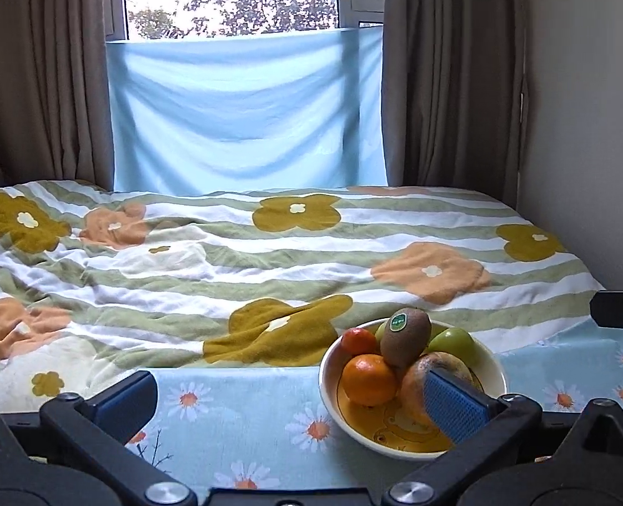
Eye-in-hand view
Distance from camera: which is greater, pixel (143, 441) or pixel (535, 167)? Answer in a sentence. That would be pixel (535, 167).
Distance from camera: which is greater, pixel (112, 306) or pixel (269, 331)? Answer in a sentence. That would be pixel (112, 306).
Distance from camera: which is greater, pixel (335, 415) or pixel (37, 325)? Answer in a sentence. That would be pixel (37, 325).
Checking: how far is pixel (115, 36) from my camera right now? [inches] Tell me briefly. Roughly 53.4 inches from the viewpoint.
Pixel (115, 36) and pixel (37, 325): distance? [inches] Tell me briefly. Roughly 46.8 inches.
